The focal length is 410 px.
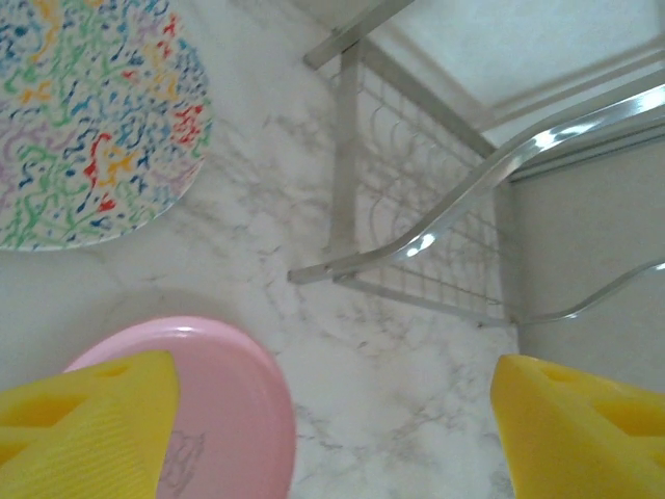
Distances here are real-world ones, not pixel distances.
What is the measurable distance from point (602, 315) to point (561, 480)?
0.76 m

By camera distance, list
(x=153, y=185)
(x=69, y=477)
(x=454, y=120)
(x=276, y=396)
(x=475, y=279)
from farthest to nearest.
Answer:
(x=475, y=279) → (x=454, y=120) → (x=276, y=396) → (x=153, y=185) → (x=69, y=477)

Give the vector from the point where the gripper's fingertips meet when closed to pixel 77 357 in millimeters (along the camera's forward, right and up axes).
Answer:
(170, -168, -42)

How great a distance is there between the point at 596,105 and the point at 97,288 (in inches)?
13.22

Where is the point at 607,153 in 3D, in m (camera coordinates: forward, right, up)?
(0.736, 0.505, 0.172)

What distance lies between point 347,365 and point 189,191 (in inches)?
9.32

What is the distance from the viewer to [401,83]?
0.52 meters

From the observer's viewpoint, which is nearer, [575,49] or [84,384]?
[84,384]

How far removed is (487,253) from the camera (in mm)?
662

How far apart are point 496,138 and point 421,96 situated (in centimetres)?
27.5

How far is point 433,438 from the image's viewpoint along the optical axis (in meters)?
0.51

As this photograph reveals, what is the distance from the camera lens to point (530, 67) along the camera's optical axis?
57.3cm

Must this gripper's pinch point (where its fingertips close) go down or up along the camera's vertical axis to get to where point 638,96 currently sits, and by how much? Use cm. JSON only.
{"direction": "up", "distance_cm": 11.0}

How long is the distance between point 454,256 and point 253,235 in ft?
1.20

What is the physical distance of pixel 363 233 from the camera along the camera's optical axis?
1.609ft

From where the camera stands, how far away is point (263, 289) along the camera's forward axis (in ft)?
1.24

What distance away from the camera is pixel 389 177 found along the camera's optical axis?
1.805 ft

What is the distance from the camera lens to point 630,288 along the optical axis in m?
0.67

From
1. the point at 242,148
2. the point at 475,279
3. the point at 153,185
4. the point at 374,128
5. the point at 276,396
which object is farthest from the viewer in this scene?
the point at 475,279

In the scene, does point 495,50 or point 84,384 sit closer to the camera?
point 84,384

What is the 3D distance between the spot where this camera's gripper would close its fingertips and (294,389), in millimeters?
303

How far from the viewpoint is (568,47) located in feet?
1.75

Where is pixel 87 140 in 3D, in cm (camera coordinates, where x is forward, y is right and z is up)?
(28.0, -16.9, 7.4)

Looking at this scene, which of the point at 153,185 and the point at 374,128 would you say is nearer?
the point at 153,185

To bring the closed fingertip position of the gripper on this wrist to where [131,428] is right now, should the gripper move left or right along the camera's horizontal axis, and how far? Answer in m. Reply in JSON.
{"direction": "left", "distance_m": 0.039}

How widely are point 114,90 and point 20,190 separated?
0.10 metres

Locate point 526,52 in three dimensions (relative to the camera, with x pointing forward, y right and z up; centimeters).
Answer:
(54.7, 26.5, 26.5)
